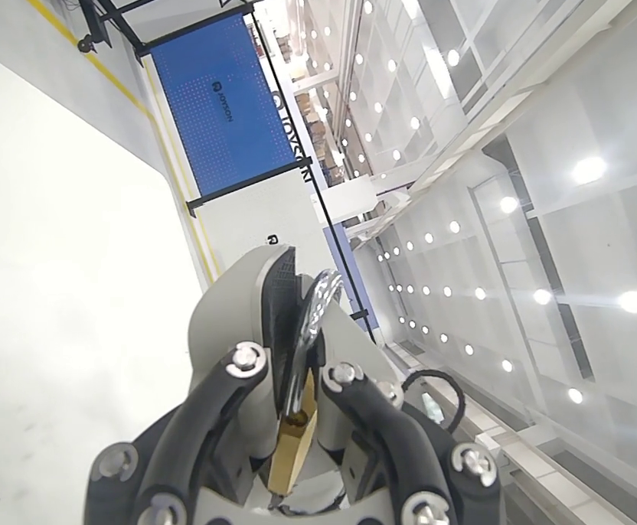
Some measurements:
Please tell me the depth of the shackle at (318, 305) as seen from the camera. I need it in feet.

approx. 0.4 feet

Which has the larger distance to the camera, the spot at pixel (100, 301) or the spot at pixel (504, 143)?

the spot at pixel (504, 143)

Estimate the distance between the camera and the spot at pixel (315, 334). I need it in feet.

approx. 0.4 feet

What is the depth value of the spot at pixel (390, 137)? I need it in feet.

approx. 19.8 feet

